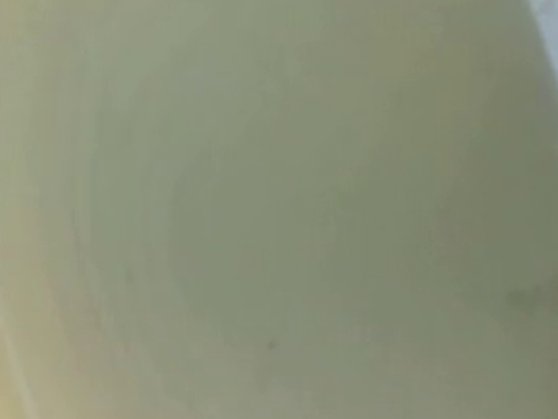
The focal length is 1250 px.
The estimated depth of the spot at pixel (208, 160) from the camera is 7.5 inches.
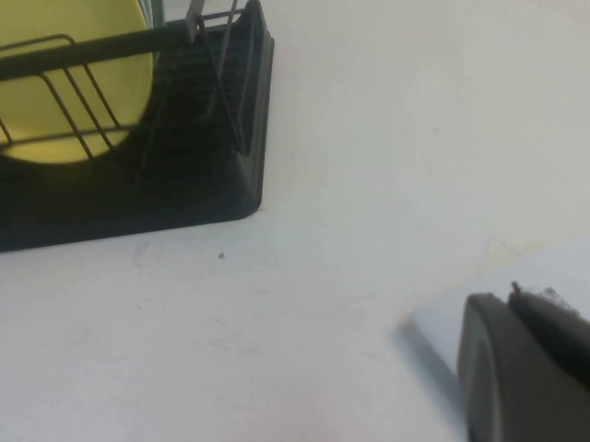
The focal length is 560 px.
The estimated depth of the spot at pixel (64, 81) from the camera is 16.7 inches.
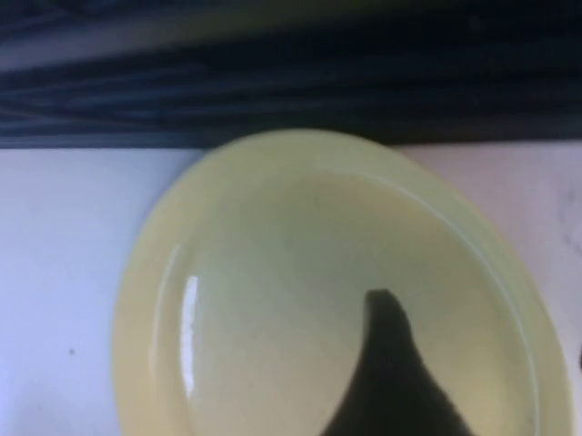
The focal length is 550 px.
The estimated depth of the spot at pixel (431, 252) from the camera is 7.8 inches.
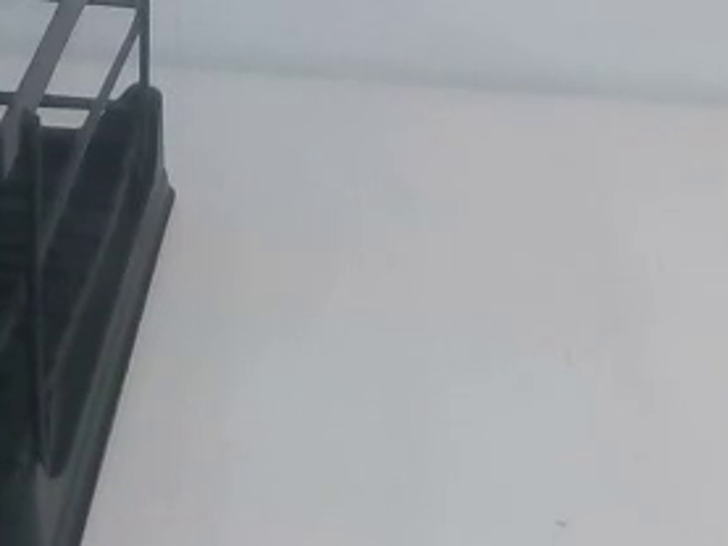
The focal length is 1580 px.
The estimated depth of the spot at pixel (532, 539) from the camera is 17.2 inches.
